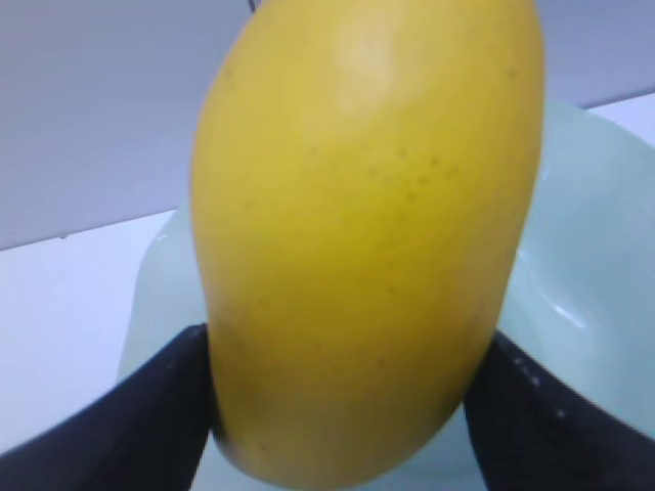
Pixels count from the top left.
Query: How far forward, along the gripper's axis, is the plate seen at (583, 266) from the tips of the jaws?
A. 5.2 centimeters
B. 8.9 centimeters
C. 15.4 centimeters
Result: B.
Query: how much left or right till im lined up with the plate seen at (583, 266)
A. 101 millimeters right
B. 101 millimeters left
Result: A.
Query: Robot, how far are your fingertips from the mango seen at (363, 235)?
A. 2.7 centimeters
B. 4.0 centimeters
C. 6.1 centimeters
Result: C.
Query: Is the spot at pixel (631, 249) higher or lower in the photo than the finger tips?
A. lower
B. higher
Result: B.
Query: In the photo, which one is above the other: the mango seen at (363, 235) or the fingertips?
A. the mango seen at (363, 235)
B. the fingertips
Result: A.
